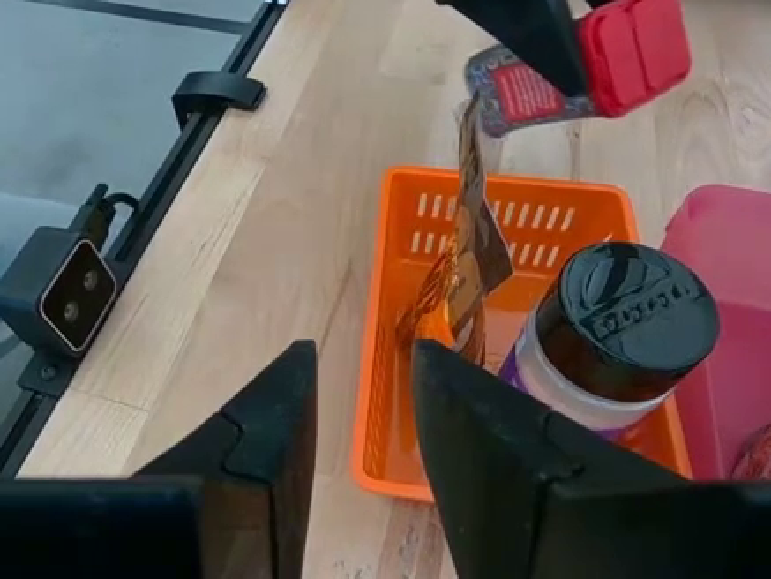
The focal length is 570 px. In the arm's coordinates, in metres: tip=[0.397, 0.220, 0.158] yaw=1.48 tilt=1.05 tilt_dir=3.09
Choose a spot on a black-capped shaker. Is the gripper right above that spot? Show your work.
Black-capped shaker: at (614, 341)
Spot straight below the gripper: (358, 553)
Offset right in the picture ≈ 0.068 m
Offset up in the picture ≈ 0.023 m
Picture right, in the arm's axes = (cos(yaw), sin(yaw)) = (cos(1.48), sin(1.48)) = (0.091, 0.996)
Picture up, in the arm's axes = (-sin(yaw), cos(yaw)) = (-0.996, 0.091)
Move = offset right × picture right + offset up × picture up = 0.068 × (0.091, 0.996) + 0.023 × (-0.996, 0.091) = (-0.017, 0.070) m
New position = tip + move = (0.397, 0.220) + (-0.017, 0.070) = (0.380, 0.290) m
Distance to move = √((-0.017)² + 0.070²) = 0.072 m
Lined up (within 0.02 m)? 0.072 ≥ 0.02, so no
